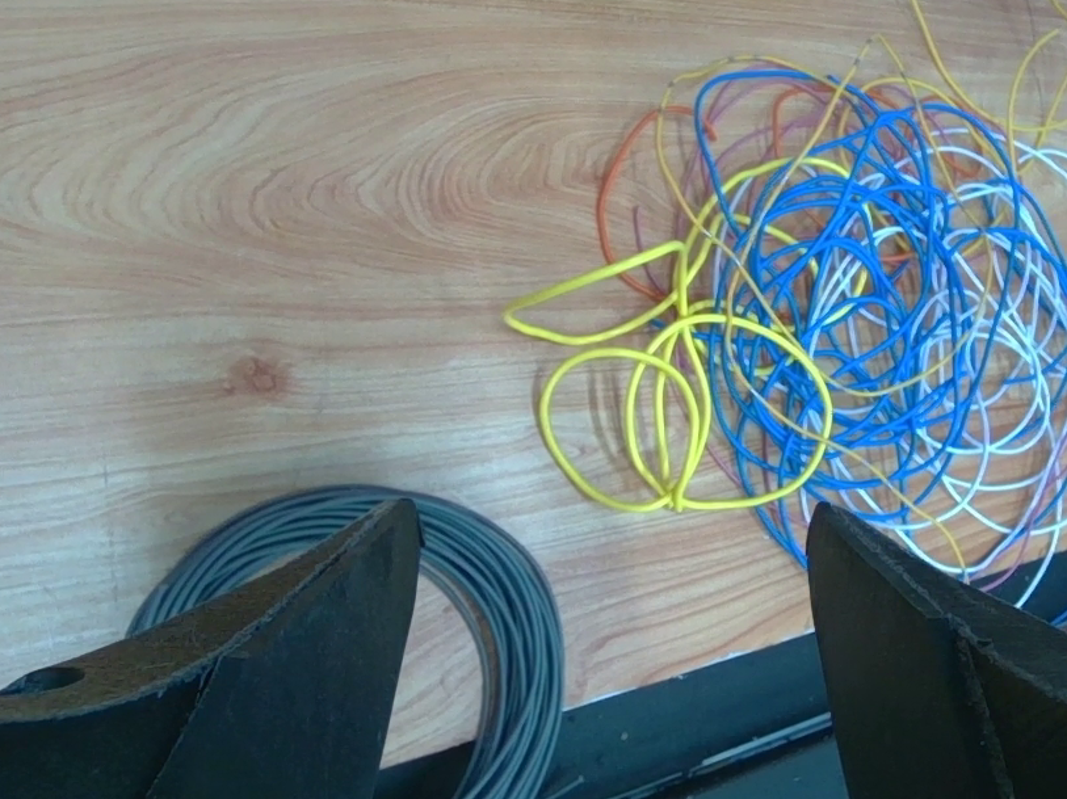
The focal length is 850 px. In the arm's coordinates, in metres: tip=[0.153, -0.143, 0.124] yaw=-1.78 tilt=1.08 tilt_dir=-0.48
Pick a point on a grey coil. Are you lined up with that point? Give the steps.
Grey coil: at (479, 566)
Spot straight below the gripper: (445, 531)
Error right in the picture ~ 0.011 m
Error up in the picture ~ -0.010 m
Picture right, in the arm's axes = (cos(yaw), sin(yaw)) = (cos(-1.78), sin(-1.78)) = (-0.208, -0.978)
Picture up, in the arm's axes = (-sin(yaw), cos(yaw)) = (0.978, -0.208)
Move = error right * picture right + error up * picture up = 0.011 * (-0.208, -0.978) + (-0.010) * (0.978, -0.208) = (-0.012, -0.009) m
Target = tip + move = (0.153, -0.143) + (-0.012, -0.009) = (0.141, -0.152) m
Length of the move = sqrt((-0.012)**2 + (-0.009)**2) = 0.015 m
Lined up (within 0.02 m)? 0.015 < 0.02, so yes
